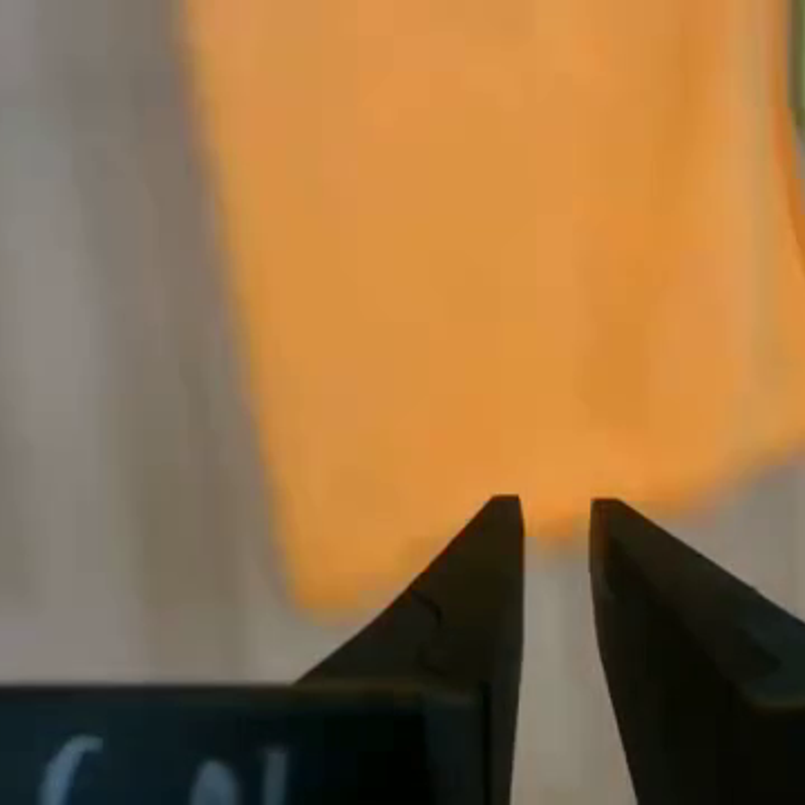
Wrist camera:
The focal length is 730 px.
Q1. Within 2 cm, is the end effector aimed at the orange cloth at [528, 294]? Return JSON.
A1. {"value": true}

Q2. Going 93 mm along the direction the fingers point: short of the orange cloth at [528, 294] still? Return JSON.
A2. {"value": true}

